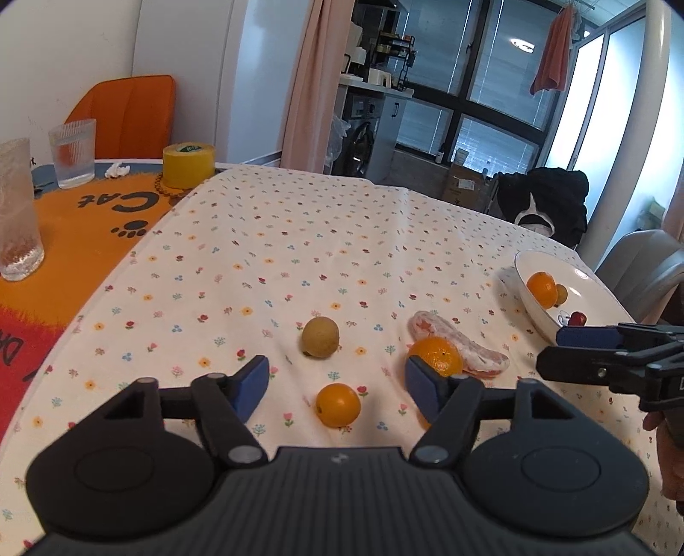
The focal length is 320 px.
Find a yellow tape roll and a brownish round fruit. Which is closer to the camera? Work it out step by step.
Yellow tape roll: pixel (188, 165), depth ≈ 37.8 cm
Brownish round fruit: pixel (319, 337), depth ≈ 20.4 cm
Compare the depths: 20.4 < 37.8
Closer: brownish round fruit
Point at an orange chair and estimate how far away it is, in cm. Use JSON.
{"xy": [128, 116], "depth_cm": 73.4}
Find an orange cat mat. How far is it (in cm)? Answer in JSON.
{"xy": [86, 223], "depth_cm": 28.4}
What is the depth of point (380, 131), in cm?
208.9
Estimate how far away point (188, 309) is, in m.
0.22
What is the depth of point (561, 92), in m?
1.72
